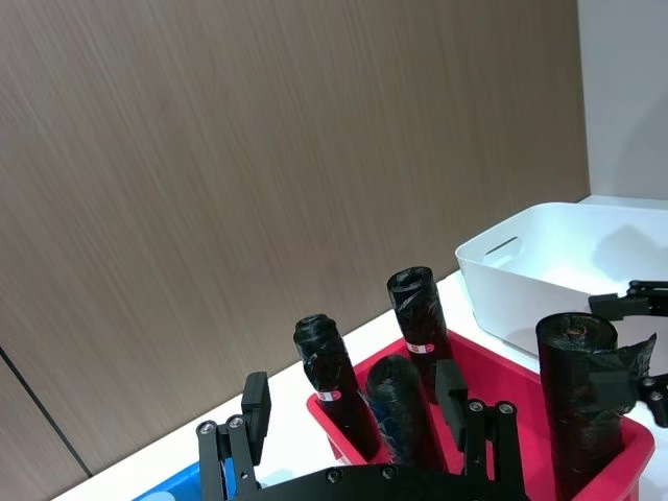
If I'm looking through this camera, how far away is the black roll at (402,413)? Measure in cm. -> about 26.3 centimeters
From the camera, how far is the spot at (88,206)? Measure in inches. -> about 17.9 inches
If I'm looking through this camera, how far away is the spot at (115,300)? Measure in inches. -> about 19.1 inches
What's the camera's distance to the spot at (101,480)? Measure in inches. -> about 19.5 inches
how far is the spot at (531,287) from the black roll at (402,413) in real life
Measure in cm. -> about 23.9 centimeters
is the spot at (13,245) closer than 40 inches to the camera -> yes
